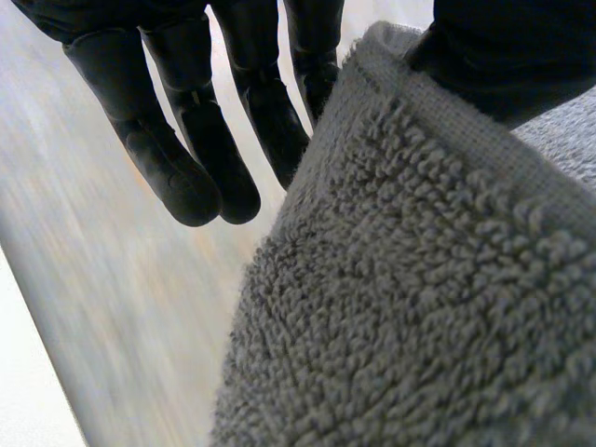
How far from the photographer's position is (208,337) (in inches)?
20.74

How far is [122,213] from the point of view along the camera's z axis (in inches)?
20.75

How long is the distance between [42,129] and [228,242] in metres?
0.316

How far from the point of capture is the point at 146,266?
525mm

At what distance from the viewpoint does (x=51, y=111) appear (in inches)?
20.84

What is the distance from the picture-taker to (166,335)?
1.712 ft

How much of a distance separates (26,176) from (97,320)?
23.2cm

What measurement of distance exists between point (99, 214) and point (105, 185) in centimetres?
4.3

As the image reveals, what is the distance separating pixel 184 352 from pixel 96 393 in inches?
5.20

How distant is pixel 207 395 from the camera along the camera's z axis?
52.8cm

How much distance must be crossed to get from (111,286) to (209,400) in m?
0.217

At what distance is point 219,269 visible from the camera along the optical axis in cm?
53.6

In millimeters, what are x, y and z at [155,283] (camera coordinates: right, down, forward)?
(-207, 82, 525)

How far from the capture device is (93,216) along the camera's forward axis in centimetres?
52.4

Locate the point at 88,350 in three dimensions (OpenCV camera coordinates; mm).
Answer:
(-297, 175, 511)

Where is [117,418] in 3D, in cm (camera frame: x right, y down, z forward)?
(-25.4, 27.0, 50.8)

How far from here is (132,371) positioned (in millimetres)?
514

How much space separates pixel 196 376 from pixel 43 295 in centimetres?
24.5
